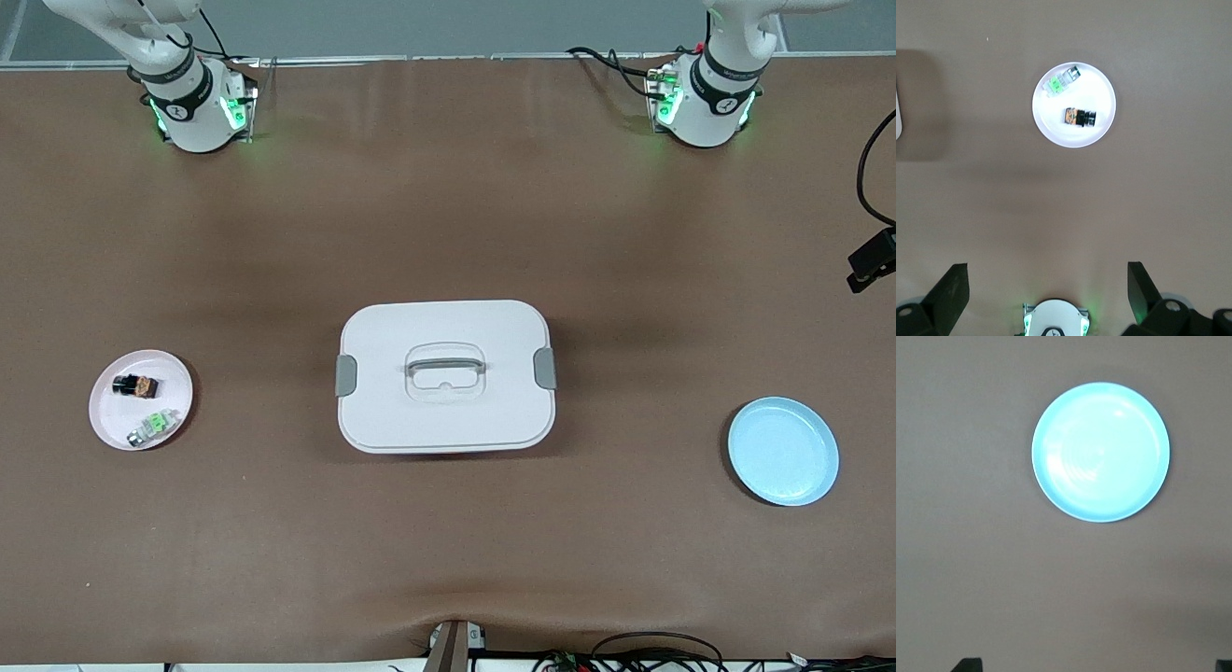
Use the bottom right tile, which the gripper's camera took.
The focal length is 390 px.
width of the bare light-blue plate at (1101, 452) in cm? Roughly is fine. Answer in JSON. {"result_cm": 19}
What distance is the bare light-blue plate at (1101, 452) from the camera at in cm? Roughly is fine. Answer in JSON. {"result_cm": 54}
